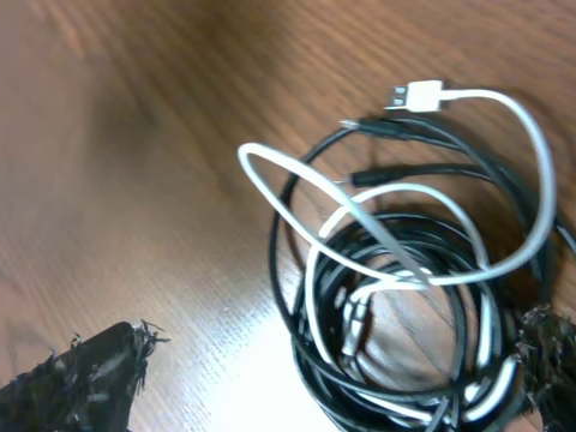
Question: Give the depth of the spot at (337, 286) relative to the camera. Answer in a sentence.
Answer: The depth is 19.1 cm.

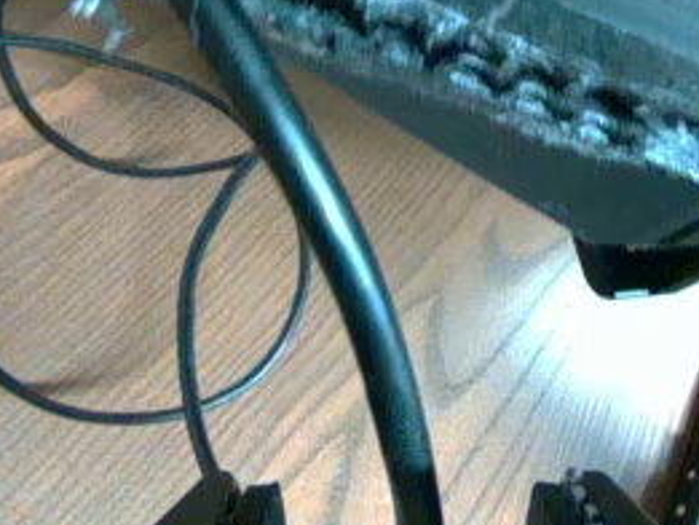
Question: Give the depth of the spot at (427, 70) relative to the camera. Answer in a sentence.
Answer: The depth is 7.0 cm.

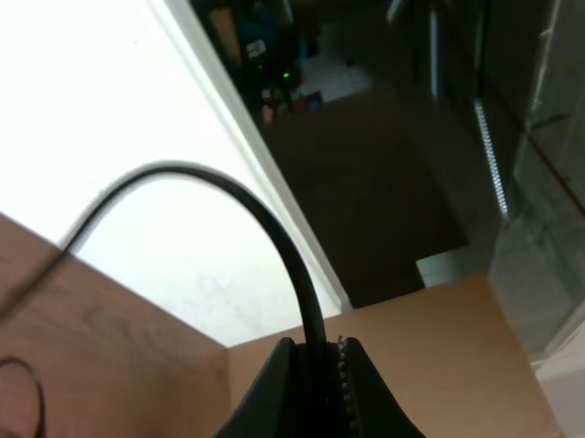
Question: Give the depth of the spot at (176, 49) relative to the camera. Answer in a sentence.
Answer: The depth is 44.2 cm.

